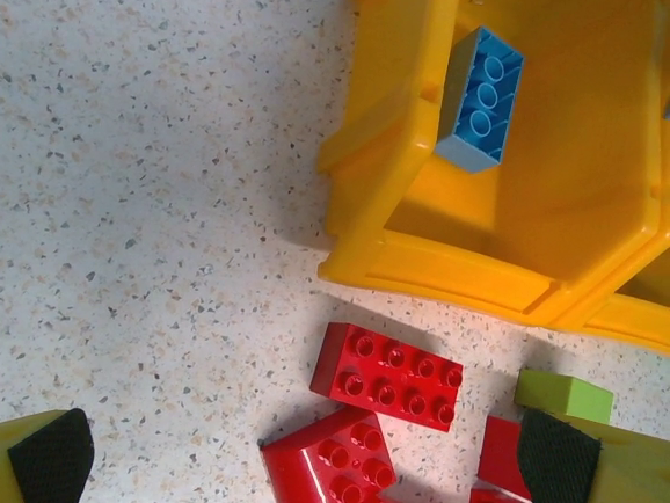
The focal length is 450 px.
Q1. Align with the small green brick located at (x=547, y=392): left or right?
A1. Right, judging by the image.

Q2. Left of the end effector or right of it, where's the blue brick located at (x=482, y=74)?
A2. right

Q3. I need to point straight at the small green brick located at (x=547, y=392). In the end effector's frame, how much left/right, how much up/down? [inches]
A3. Go 5 in right and 3 in down.

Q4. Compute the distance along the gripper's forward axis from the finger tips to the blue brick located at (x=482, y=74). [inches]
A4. Still 7 in.

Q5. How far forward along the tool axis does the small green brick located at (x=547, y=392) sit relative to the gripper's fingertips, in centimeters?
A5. Still 11 cm.

